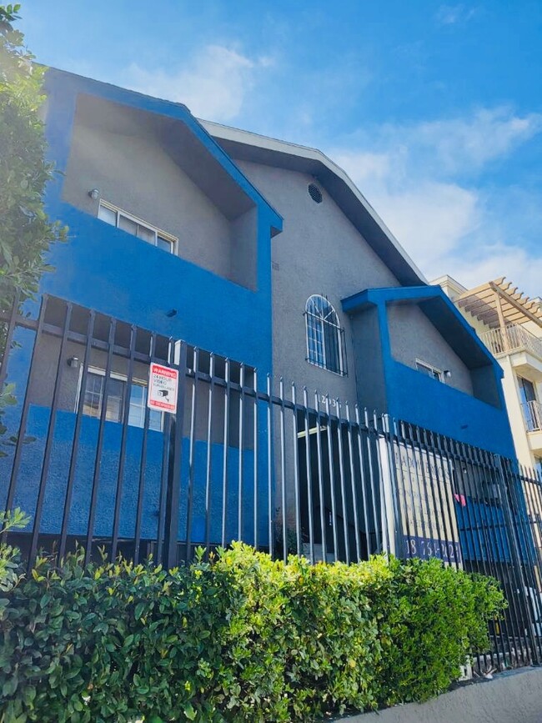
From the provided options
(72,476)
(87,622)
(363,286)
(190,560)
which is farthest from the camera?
(363,286)

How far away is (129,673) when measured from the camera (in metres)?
2.84

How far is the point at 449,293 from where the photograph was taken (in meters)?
23.3

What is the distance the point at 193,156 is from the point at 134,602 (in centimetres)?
921

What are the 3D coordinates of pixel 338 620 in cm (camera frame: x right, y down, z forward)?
(49, 186, 402)

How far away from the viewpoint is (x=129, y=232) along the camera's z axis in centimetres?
951

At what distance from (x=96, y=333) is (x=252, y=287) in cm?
330

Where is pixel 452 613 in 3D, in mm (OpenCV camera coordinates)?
(1625, 2256, 5000)

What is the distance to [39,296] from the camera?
6.80m

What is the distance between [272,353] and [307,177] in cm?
585

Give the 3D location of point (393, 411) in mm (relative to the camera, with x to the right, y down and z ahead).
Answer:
(2698, 1098, 12242)

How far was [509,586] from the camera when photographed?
670cm

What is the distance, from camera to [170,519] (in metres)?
3.69

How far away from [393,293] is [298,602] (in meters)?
10.9

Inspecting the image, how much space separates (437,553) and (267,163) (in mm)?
10068

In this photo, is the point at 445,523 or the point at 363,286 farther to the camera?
the point at 363,286

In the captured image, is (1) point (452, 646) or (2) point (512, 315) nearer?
(1) point (452, 646)

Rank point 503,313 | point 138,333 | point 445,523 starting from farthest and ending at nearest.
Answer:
point 503,313
point 138,333
point 445,523

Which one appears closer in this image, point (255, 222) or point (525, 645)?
point (525, 645)

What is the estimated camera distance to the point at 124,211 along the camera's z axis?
30.9 feet

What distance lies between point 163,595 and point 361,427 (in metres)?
2.97

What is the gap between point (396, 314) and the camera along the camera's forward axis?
14781 millimetres

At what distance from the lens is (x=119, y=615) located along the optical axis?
2869mm
